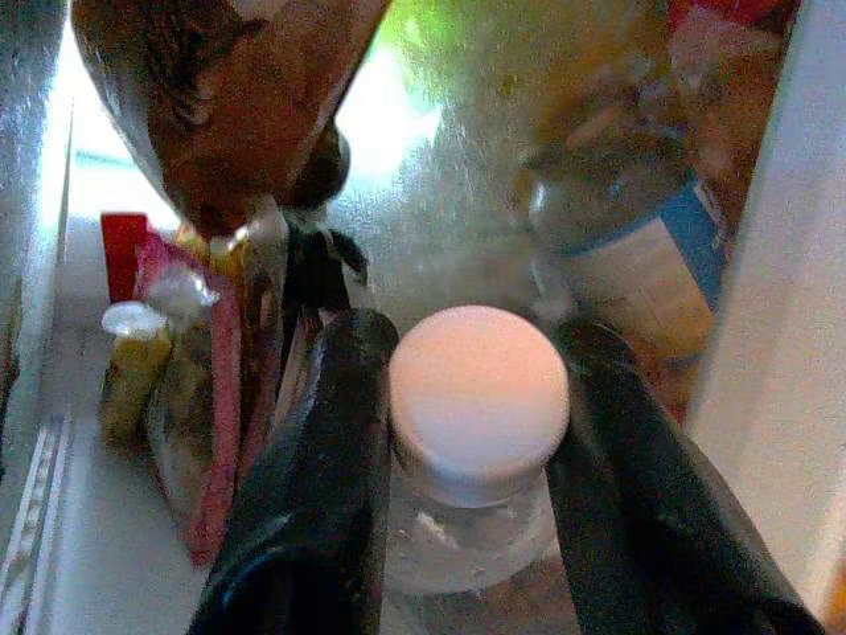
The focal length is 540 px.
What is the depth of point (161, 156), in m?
0.255
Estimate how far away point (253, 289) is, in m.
0.316
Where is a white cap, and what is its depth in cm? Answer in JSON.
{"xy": [480, 404], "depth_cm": 8.0}
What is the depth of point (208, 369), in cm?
32.6
